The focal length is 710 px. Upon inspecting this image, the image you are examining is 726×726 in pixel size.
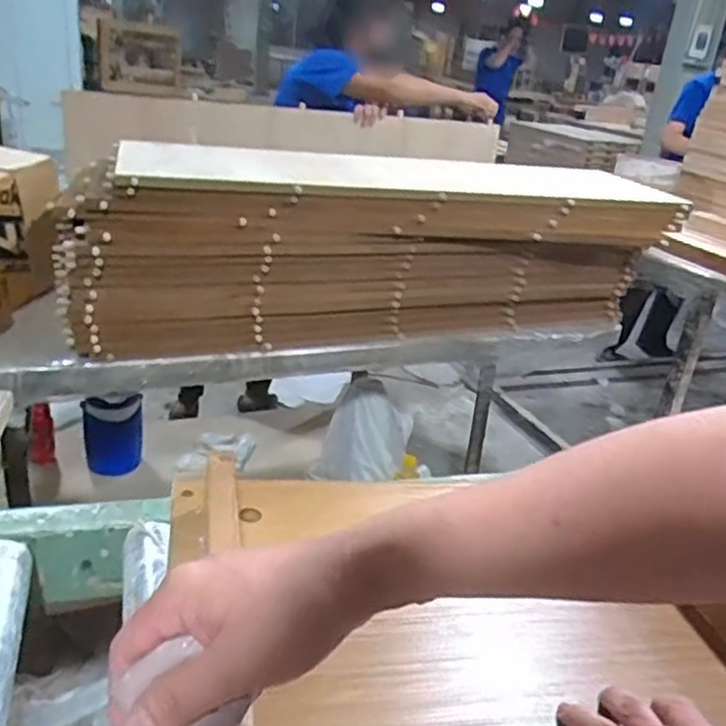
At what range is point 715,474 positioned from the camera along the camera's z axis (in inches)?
11.28

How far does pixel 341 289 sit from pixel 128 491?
0.85 meters

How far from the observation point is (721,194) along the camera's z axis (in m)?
2.31

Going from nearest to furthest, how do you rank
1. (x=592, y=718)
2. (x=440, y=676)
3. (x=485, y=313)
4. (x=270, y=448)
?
(x=592, y=718)
(x=440, y=676)
(x=485, y=313)
(x=270, y=448)

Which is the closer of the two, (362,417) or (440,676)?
(440,676)

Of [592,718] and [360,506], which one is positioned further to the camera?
[360,506]

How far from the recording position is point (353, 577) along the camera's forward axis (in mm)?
296

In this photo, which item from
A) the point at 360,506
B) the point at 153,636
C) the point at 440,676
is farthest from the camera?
the point at 360,506

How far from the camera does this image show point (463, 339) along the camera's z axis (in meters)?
1.44

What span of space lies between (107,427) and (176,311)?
75.9cm

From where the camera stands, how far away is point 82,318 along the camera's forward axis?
1.10m

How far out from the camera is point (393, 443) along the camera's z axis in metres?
1.69

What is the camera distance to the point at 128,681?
0.30 m

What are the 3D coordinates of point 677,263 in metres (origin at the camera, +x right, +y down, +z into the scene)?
(0.810, -0.255, 1.818)

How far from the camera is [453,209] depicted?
126.9cm

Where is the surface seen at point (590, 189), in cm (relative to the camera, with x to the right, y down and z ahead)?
(55.0, -41.9, 170.6)

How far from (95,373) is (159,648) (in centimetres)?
91.5

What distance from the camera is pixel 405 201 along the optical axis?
124.9 cm

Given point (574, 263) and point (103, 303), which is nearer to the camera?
point (103, 303)

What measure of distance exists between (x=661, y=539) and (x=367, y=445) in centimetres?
137.4

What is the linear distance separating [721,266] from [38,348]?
1572mm

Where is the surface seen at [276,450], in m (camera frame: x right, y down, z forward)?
(-0.241, 0.243, 1.964)
